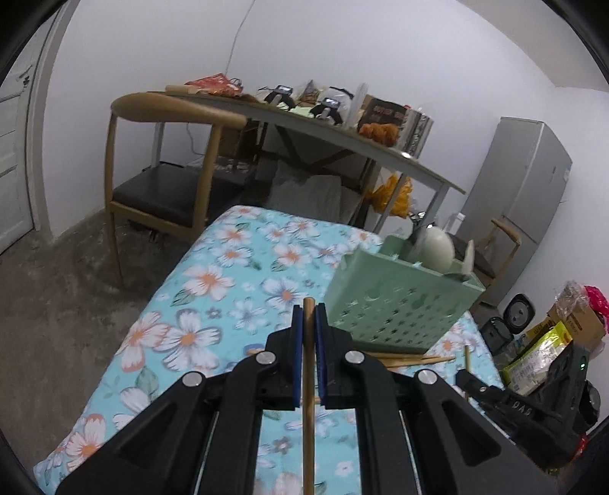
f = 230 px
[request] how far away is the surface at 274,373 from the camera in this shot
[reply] Roughly 7.5 cm
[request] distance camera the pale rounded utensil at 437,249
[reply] Roughly 25.0 cm
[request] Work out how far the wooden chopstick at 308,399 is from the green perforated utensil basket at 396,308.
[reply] Roughly 17.6 cm
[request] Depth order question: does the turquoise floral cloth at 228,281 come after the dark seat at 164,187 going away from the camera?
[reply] No
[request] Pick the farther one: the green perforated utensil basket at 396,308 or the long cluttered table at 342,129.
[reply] The long cluttered table
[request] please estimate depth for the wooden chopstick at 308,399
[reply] Roughly 9.4 cm
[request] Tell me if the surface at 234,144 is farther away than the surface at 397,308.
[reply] Yes
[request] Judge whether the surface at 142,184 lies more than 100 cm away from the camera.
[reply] No
